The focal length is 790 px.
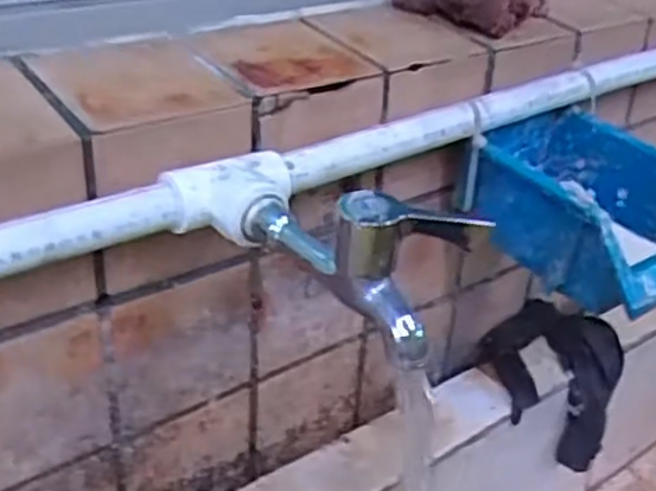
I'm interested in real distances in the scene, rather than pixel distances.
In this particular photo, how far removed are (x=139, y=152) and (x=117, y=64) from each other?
76mm

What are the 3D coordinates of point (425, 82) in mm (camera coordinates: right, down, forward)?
(68, -114, 556)

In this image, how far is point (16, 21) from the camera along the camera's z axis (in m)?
0.465

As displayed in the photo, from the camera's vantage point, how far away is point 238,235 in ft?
1.395

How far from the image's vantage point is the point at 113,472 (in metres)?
0.509

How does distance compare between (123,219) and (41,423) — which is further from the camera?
(41,423)

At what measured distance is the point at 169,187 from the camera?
1.382ft

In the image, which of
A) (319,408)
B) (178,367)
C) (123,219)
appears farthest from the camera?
(319,408)

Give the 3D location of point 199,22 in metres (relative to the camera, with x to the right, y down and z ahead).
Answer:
(-0.087, -0.151, 0.531)

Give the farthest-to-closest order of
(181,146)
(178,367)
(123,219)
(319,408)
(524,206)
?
(319,408) → (524,206) → (178,367) → (181,146) → (123,219)

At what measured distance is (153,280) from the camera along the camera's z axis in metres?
0.469

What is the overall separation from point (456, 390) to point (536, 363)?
0.312 feet

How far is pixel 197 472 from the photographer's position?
0.562m

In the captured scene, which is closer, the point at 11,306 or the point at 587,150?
the point at 11,306

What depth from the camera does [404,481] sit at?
0.586 metres

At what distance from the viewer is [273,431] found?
0.598 m

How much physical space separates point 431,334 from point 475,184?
0.538 feet

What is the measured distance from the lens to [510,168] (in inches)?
21.72

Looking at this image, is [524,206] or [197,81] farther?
[524,206]

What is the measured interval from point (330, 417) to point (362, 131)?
0.252 meters

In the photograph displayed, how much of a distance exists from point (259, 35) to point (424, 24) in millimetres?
137

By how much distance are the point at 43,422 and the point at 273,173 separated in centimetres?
19.7

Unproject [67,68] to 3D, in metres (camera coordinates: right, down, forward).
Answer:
(-0.150, -0.102, 0.449)
